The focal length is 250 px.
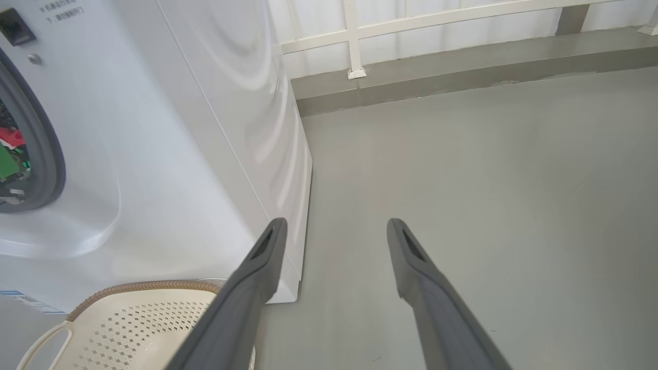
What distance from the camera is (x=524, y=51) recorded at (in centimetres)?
96.3

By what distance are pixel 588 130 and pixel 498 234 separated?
0.50 m

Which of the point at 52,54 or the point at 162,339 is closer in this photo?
the point at 52,54

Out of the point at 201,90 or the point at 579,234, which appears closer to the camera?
the point at 201,90

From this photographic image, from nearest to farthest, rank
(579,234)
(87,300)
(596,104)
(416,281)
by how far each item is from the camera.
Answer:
(416,281)
(87,300)
(579,234)
(596,104)

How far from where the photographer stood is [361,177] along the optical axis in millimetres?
721

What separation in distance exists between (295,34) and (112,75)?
1042 mm

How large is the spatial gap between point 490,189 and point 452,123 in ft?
1.09

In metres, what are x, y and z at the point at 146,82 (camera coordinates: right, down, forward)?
(-0.137, -0.094, 0.186)

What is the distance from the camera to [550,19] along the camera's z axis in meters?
1.03

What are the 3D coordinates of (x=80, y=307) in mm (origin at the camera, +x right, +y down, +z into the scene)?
(-400, 162, 390)

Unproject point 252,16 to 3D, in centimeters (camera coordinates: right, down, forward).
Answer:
(-12.5, -31.4, 40.7)

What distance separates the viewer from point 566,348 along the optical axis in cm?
35.7

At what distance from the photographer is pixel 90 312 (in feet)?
1.31

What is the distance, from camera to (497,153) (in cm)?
68.4

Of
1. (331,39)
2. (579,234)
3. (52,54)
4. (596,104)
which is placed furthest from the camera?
(331,39)

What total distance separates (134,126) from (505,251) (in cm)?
59.9

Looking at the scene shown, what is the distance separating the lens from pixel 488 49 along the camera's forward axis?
1050 millimetres

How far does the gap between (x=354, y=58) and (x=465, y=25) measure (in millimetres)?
513

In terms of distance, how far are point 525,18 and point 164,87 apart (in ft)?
4.84

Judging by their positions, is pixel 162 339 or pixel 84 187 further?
pixel 162 339

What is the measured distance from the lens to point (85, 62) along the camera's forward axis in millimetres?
176

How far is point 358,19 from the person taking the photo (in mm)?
988
